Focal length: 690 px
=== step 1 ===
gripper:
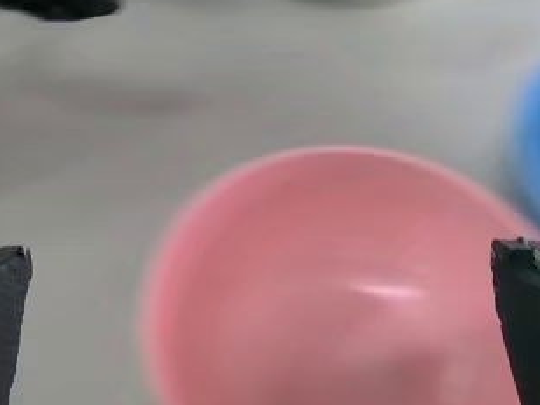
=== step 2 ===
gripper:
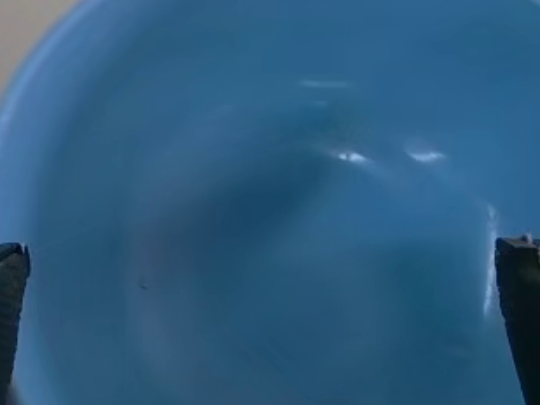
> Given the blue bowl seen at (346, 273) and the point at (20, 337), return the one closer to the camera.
The point at (20, 337) is closer to the camera.
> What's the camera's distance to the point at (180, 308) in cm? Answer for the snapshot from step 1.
Depth: 22.7 cm.
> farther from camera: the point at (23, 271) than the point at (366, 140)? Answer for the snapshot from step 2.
No
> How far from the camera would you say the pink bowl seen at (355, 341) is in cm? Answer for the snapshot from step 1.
26.1 cm from the camera.
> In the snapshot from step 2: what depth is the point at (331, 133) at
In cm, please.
The point at (331, 133) sits about 17.6 cm away.
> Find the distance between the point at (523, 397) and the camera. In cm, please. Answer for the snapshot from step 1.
The point at (523, 397) sits about 9.7 cm away.
